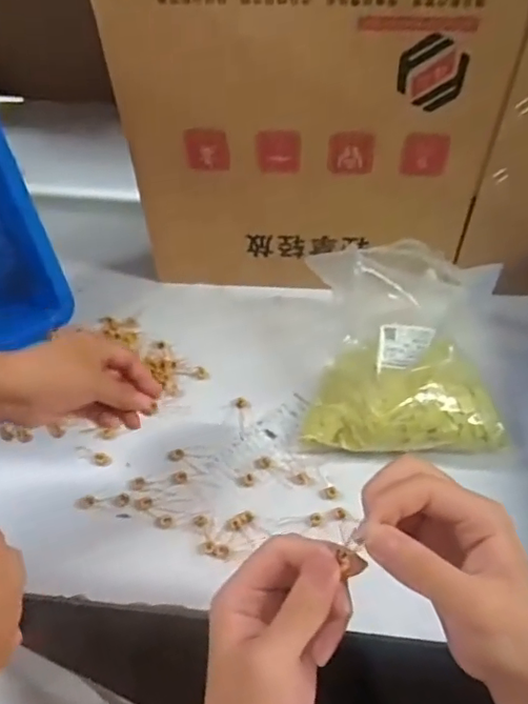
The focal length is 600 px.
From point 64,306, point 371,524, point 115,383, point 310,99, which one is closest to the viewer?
point 371,524

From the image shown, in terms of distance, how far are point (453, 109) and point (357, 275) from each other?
6.32 inches

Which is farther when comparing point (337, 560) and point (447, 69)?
point (447, 69)

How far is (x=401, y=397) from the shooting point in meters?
0.542

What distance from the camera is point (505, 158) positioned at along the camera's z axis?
0.569 m

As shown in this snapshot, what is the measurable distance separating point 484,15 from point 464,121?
8.4 cm

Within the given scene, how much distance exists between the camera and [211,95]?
0.555 m

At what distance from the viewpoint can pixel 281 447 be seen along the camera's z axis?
57.0 centimetres

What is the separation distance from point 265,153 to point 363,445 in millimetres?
292

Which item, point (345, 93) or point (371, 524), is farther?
point (345, 93)

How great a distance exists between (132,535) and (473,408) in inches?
13.08

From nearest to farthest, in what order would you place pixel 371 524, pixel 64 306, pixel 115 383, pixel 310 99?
pixel 371 524
pixel 115 383
pixel 310 99
pixel 64 306

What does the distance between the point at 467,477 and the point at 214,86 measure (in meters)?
0.418

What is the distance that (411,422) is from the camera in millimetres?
522

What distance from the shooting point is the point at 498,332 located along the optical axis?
63.5cm

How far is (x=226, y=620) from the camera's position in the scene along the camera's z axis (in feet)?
0.964

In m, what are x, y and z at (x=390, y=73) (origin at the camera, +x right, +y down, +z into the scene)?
(0.106, -0.229, 0.525)

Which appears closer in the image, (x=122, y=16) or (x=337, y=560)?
(x=337, y=560)

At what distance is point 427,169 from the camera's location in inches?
23.20

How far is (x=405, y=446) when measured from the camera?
0.532 m

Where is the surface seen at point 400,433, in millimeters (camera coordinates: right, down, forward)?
(122, 74, 527)

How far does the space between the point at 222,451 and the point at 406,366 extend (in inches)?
7.50

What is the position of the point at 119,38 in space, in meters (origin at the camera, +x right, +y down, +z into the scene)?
(-0.119, -0.256, 0.526)
